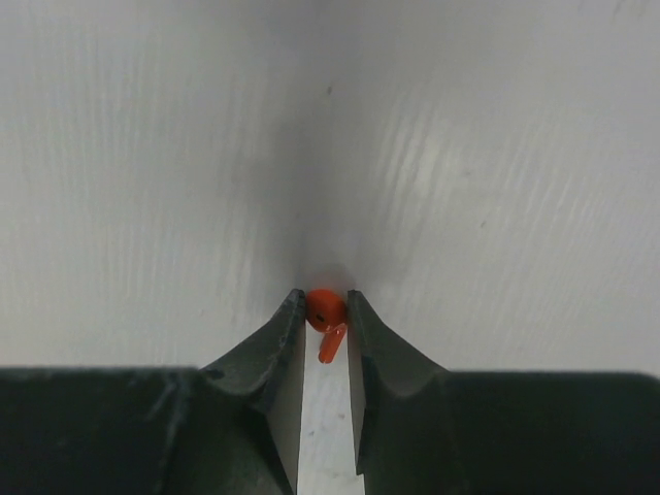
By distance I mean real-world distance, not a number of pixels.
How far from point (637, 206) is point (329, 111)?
11.3 cm

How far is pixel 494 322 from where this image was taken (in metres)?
0.157

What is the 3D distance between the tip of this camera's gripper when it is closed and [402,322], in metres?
0.032

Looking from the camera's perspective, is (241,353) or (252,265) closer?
(241,353)

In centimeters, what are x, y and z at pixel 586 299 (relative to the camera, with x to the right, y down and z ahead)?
(9.9, 1.9, 15.4)

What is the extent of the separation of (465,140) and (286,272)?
0.076 meters

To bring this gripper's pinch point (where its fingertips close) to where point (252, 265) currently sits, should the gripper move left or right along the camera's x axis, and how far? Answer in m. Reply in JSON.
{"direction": "left", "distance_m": 0.027}

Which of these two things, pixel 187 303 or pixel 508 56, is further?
pixel 187 303

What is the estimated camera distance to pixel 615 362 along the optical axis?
0.544 ft

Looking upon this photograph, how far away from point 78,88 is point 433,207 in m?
0.119

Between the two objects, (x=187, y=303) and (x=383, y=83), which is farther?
(x=187, y=303)

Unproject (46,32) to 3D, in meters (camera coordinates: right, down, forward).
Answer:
(-0.083, -0.063, 0.116)

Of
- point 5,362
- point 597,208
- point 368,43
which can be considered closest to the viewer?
point 368,43

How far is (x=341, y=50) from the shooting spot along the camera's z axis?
0.390ft

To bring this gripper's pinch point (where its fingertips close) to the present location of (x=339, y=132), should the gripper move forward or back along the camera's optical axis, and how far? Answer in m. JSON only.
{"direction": "back", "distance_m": 0.021}

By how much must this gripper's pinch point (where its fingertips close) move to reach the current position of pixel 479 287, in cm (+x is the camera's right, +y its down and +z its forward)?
(5.7, -0.4, 0.1)

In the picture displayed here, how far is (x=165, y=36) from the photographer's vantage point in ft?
0.383

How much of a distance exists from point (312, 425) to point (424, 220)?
0.339ft

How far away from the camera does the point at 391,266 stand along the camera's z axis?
147mm

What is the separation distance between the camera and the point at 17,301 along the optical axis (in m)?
0.150

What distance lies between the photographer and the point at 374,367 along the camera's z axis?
78mm

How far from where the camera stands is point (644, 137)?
0.130 meters

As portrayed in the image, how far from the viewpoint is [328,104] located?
0.409ft

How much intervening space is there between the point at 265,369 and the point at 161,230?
8.4cm

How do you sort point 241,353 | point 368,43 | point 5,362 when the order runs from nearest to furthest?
point 241,353 < point 368,43 < point 5,362

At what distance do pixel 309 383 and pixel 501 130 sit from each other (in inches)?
4.74

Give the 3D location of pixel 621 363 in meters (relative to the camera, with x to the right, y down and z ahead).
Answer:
(0.121, 0.047, 0.166)
